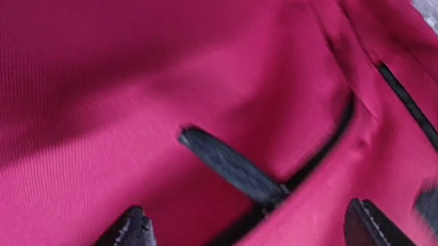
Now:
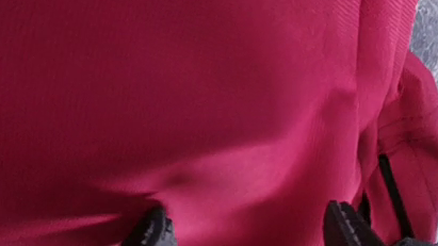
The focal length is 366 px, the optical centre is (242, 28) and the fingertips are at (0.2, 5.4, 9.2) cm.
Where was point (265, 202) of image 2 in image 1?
[250, 100]
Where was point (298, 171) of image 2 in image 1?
[271, 71]
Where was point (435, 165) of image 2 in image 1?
[436, 59]
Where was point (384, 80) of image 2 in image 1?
out of view
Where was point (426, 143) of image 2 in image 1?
[419, 41]
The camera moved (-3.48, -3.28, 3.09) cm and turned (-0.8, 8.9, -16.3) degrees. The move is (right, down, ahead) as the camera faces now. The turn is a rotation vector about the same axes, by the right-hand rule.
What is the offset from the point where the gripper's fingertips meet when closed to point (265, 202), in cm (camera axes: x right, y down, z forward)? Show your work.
In image 1: (250, 100)
Lens distortion: too large to triangulate
Estimated depth ≈ 10.9 cm
Right of the camera ≈ 0.7 cm
Down from the camera ≈ 5.6 cm
Offset = (right, down, depth) − fingertips = (0.7, 5.6, 10.9) − (0.2, 5.4, 9.2) = (0.5, 0.2, 1.7) cm
Would the fingertips close on that exact spot? maybe
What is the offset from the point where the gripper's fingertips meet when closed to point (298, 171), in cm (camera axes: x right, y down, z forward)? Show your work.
In image 1: (271, 71)
Lens distortion: large, but it has little effect on this depth
Corrected for the turn = (271, 71) rotated by (0.8, -8.9, 16.3) degrees = (202, 64)
Shift in y = 64 − 171 = -107 px
Pixels from centre = 64 − 28 = 36 px
Depth = (focal length × move down − pixels from centre × move ahead) / shift = (366 × (-3.28) − 36 × 3.09) / (-107) = (-1200.48 − 111.24) / (-107) = -1311.72 / (-107) = 12.3 cm
Right of the camera ≈ 2.0 cm
Down from the camera ≈ 5.1 cm
Offset = (right, down, depth) − fingertips = (2.0, 5.1, 12.3) − (0.2, 5.4, 9.2) = (1.8, -0.3, 3.1) cm
Would the fingertips close on that exact spot? no
